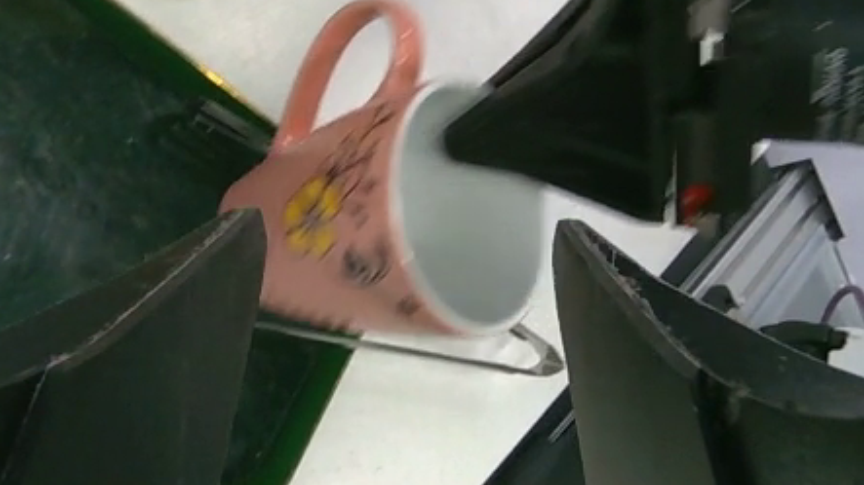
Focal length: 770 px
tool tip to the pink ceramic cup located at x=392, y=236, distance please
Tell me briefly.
6.0 cm, roughly.
